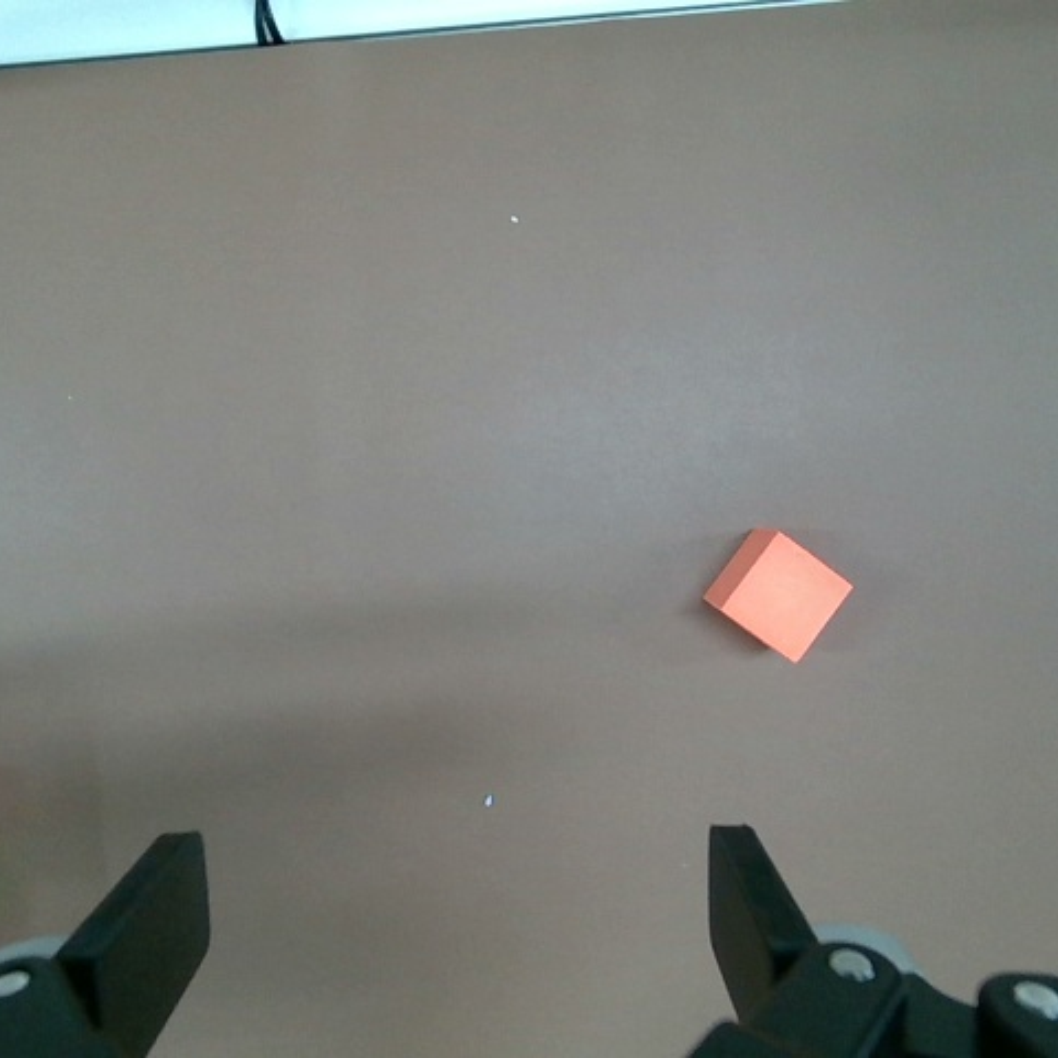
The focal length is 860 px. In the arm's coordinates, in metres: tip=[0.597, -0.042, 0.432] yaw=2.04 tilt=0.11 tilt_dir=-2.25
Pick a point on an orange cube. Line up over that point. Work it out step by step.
Orange cube: at (776, 589)
Going straight down, the gripper lands at: (522, 606)
Error right in the picture: about 0.161 m
Error up in the picture: about 0.015 m
Picture right, in the arm's axes = (cos(yaw), sin(yaw)) = (cos(2.04), sin(2.04)) = (-0.452, 0.892)
Picture up, in the arm's axes = (-sin(yaw), cos(yaw)) = (-0.892, -0.452)
Move = error right * picture right + error up * picture up = 0.161 * (-0.452, 0.892) + 0.015 * (-0.892, -0.452) = (-0.086, 0.137) m
New position = tip + move = (0.597, -0.042) + (-0.086, 0.137) = (0.511, 0.095) m
Length of the move = sqrt((-0.086)^2 + 0.137^2) = 0.162 m
Lined up before the move (within 0.02 m)? 0.162 >= 0.02, so no
